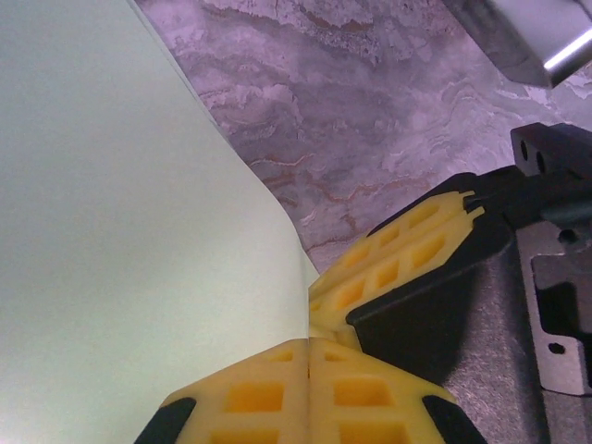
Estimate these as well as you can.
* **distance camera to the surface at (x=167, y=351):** 0.112 m
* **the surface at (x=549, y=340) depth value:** 0.074 m
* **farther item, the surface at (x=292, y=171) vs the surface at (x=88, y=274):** the surface at (x=292, y=171)
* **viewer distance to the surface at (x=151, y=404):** 0.108 m
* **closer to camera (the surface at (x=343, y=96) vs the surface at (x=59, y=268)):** the surface at (x=59, y=268)
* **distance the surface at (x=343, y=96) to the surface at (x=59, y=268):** 0.121 m
